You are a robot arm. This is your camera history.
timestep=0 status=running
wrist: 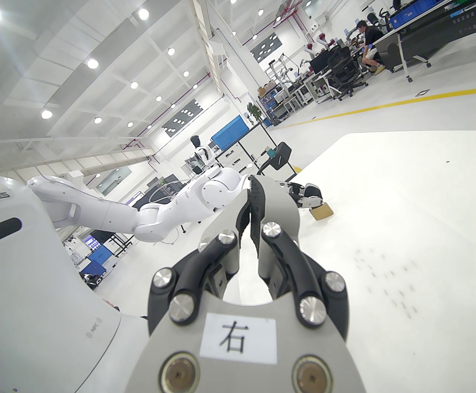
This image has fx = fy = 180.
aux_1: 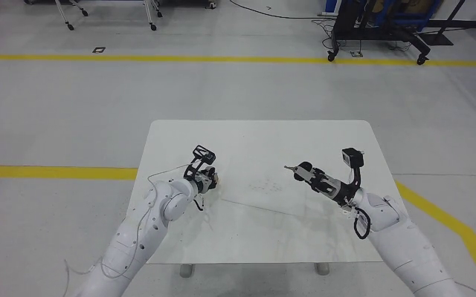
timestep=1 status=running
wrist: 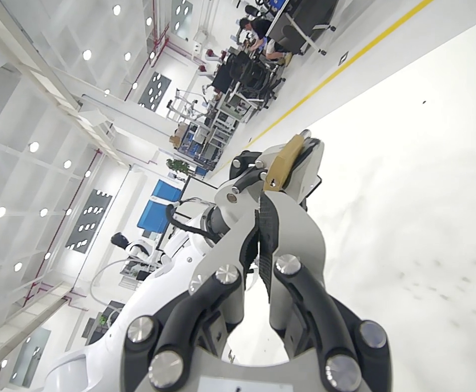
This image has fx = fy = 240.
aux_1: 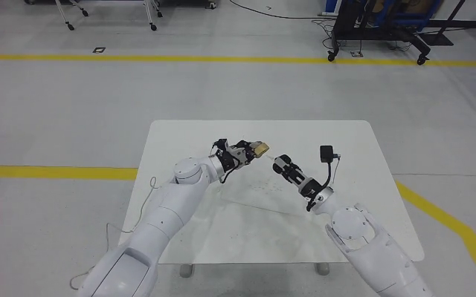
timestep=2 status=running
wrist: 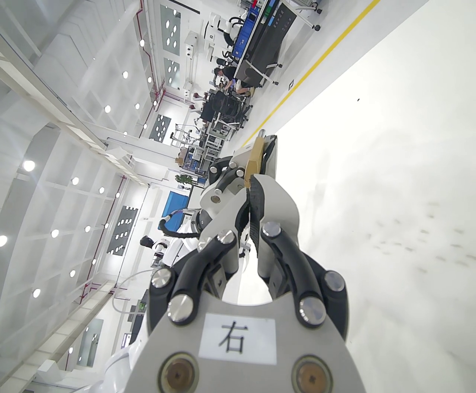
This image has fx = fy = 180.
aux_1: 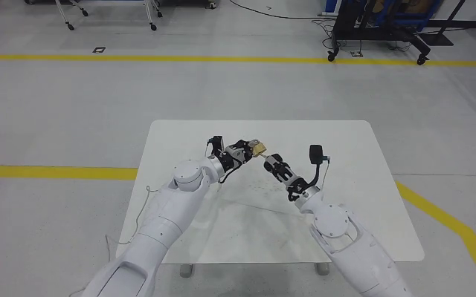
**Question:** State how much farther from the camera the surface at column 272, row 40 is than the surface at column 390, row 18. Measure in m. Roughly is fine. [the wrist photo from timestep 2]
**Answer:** 1.3

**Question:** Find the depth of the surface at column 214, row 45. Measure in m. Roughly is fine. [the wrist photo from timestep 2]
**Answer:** 3.8

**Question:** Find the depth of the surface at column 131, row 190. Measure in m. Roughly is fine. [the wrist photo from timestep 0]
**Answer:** 5.7

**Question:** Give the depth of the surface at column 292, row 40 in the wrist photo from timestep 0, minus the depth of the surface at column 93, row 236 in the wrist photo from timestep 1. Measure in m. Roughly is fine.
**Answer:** -1.0

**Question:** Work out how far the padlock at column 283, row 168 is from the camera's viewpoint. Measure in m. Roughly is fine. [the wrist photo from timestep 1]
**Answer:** 0.2

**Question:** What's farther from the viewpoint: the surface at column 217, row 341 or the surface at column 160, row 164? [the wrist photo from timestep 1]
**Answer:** surface at column 160, row 164

